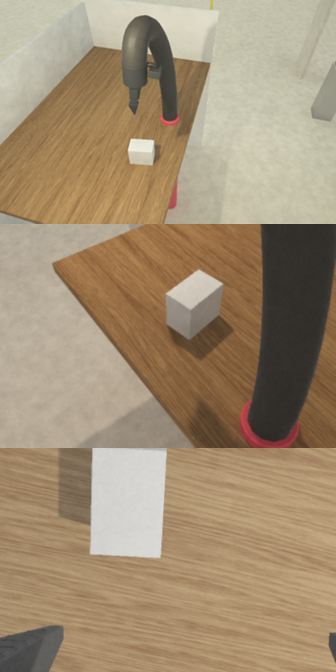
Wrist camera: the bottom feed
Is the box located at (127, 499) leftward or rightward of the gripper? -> left
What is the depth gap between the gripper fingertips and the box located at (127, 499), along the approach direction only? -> 24 centimeters
